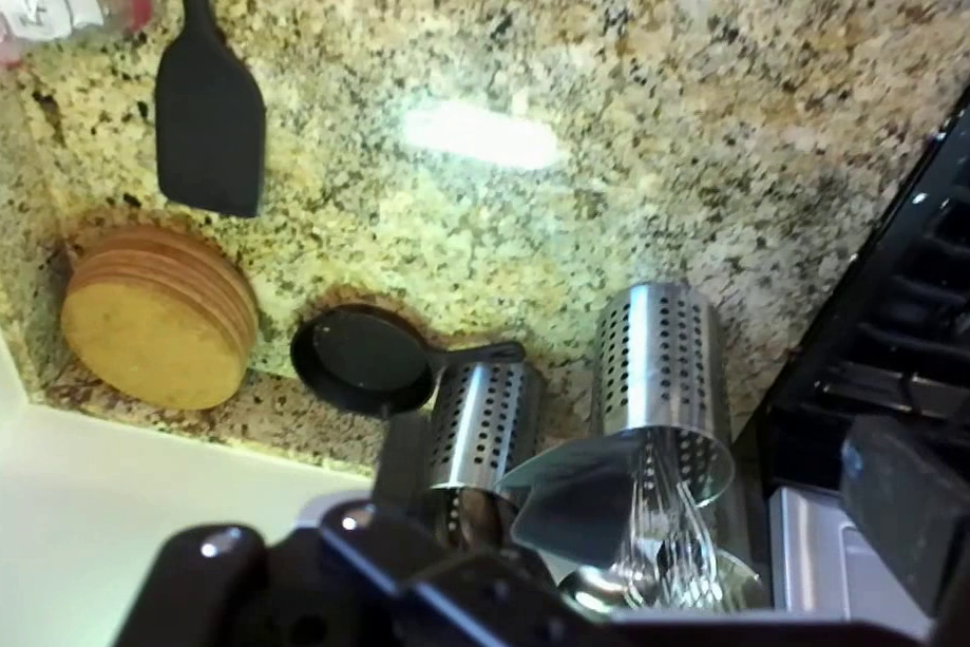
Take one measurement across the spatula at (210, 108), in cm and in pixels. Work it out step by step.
True size ≈ 9.4 cm
Opposite edges: (156, 108), (264, 108)
Apparent size = 264 - 156 = 108 px
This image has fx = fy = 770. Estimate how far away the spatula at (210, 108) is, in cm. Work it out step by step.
Depth = focal length * true size / apparent size = 770 * 9.4 / 108 = 67.0 cm
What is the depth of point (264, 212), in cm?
73.3
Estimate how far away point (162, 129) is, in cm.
67.0
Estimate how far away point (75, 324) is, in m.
0.756
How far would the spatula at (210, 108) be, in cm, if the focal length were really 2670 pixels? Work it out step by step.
Depth = focal length * true size / apparent size = 2670 * 9.4 / 108 = 232.4 cm
